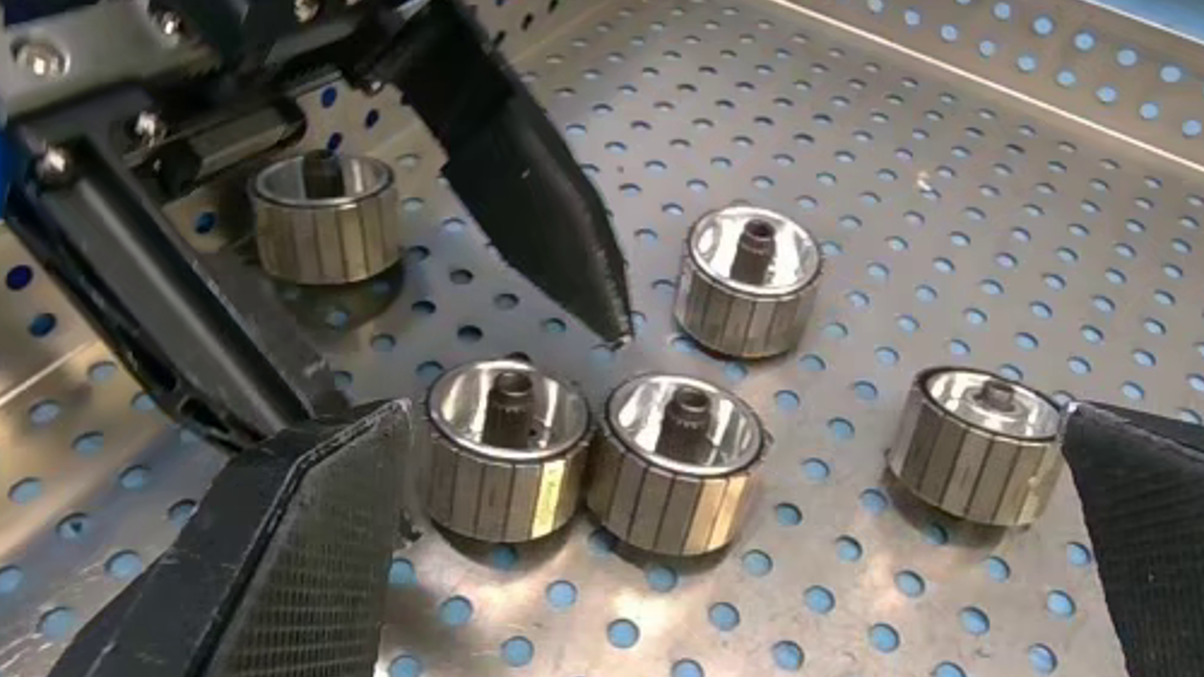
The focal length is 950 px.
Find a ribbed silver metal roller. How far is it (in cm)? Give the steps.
Pixel: (976, 446)
Endpoints: (959, 515), (1001, 377)
Size in the image = sqrt((1001 - 959)**2 + (515 - 377)**2) = 144 px
Real size ~ 3.3 cm
Depth = focal length * real size / size in the image = 950 * 3.3 / 144 = 21.8 cm
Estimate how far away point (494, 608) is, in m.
0.190
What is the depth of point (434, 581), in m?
0.193
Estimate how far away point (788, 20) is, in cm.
36.4
